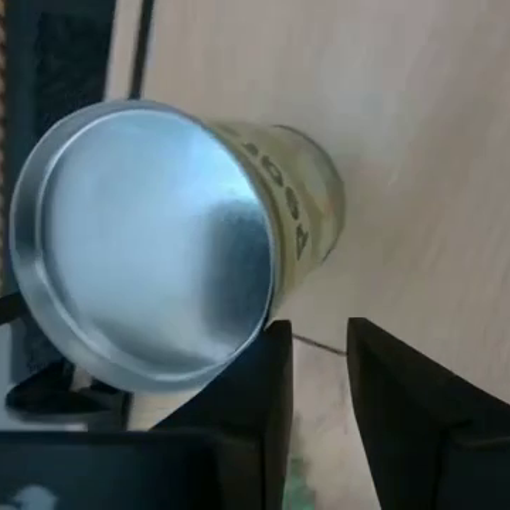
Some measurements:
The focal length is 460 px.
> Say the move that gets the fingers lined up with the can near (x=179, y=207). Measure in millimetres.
31 mm to the left, then 32 mm up
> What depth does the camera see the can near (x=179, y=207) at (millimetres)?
100 mm
